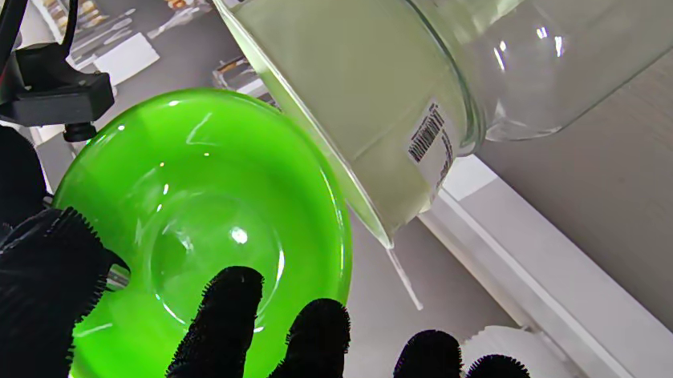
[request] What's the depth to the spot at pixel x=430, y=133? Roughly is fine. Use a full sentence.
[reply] Along the camera's viewing axis, the spot at pixel x=430, y=133 is 155 millimeters out.
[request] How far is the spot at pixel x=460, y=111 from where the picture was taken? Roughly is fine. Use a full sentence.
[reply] The distance from the camera to the spot at pixel x=460, y=111 comes out to 163 millimeters.
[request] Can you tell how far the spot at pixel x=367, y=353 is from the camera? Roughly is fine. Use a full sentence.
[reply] In this image, the depth of the spot at pixel x=367, y=353 is roughly 460 millimeters.
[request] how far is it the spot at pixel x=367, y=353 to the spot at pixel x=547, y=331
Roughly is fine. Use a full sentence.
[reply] The direct distance between the spot at pixel x=367, y=353 and the spot at pixel x=547, y=331 works out to 175 millimeters.
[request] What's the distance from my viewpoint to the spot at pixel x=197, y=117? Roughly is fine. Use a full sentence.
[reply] The camera is separated from the spot at pixel x=197, y=117 by 232 millimeters.
